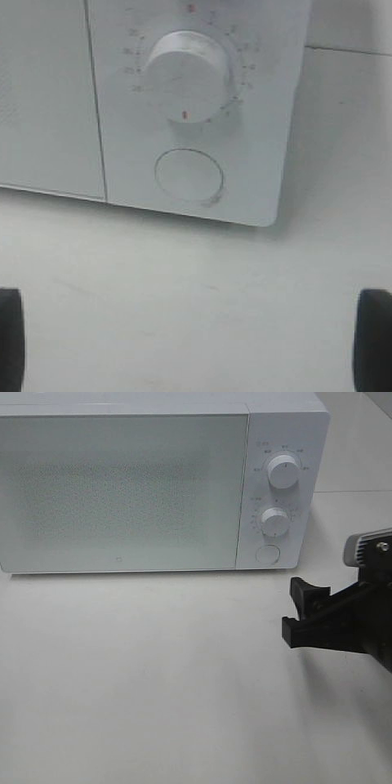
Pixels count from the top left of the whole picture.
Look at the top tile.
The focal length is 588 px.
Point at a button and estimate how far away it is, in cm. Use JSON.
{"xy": [188, 174], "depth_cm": 30.2}
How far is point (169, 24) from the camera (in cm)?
25.2
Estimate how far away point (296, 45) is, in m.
0.249
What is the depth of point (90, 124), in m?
0.295
